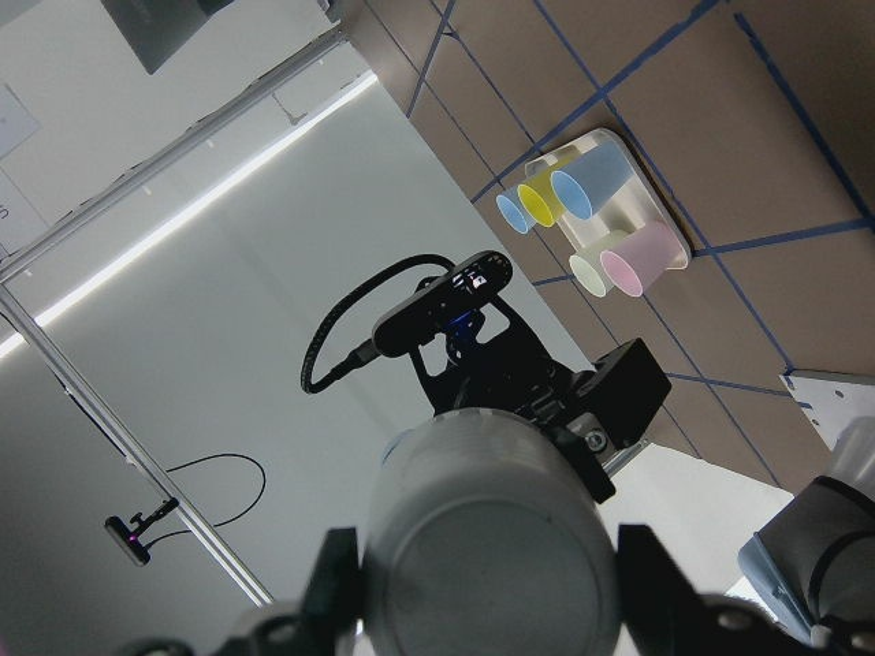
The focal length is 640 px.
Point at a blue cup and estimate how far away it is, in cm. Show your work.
Position in the image: (509, 201)
Endpoints: (503, 191), (526, 232)
Apparent size = √((526 − 503)² + (232 − 191)²) = 47 px
Physical size ≈ 7.6 cm
Depth = focal length × physical size / apparent size = 640 × 7.6 / 47 = 103.5 cm
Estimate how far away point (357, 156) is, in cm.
251.7
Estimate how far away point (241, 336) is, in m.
2.465
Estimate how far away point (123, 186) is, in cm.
133.7
